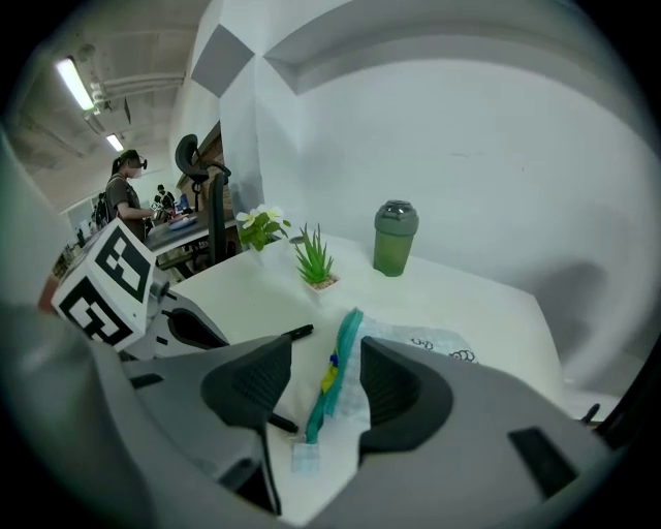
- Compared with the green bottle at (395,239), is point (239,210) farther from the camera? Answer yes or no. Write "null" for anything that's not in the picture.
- Yes
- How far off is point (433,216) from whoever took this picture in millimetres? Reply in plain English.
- The camera is 410 mm from point (433,216).
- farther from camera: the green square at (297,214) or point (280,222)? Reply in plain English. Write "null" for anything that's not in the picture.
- null
